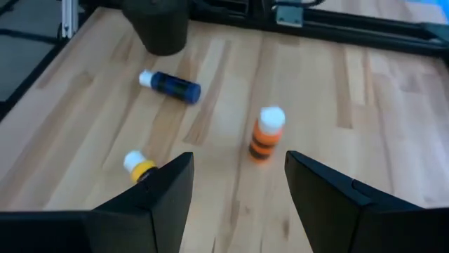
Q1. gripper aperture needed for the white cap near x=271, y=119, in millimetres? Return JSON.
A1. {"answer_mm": 28}

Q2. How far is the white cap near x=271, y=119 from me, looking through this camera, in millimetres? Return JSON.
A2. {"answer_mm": 248}

